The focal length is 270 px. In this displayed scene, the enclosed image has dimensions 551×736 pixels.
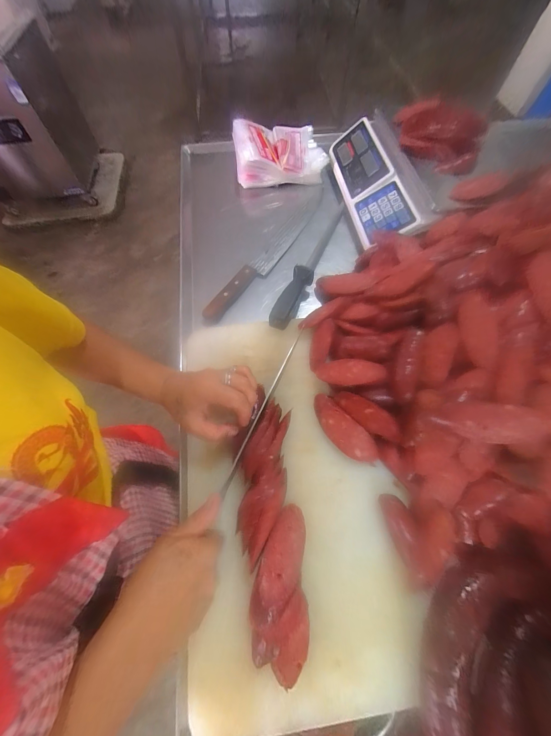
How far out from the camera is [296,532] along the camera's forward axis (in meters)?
0.294

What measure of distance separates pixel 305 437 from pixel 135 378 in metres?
0.224

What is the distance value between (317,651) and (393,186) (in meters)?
0.692

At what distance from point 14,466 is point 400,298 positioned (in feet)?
1.395

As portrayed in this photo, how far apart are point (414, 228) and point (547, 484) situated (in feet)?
1.352

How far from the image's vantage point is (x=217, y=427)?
306 millimetres

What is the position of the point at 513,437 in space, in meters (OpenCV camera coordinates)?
(0.245, 0.072, 0.276)

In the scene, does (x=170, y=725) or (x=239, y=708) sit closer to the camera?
(x=239, y=708)

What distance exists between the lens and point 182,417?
0.310m

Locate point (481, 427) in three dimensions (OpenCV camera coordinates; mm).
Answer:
(215, 63, 281)

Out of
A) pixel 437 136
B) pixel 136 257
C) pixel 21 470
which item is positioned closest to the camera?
pixel 21 470

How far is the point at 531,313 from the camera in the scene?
0.302 metres

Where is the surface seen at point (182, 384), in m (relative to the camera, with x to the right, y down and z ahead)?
(-0.109, 0.019, 0.315)

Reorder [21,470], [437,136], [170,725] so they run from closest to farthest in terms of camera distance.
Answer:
[21,470] < [437,136] < [170,725]

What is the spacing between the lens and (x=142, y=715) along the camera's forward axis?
0.838 meters

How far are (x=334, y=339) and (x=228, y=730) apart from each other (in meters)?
0.420

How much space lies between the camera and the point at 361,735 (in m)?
0.243

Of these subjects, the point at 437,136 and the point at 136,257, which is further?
the point at 136,257

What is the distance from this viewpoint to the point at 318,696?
25.1cm

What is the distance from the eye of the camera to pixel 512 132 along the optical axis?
87.8 cm

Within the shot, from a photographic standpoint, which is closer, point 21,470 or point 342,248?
point 21,470

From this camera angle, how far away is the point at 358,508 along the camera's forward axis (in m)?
0.310

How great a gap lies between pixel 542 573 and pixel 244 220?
71.3cm
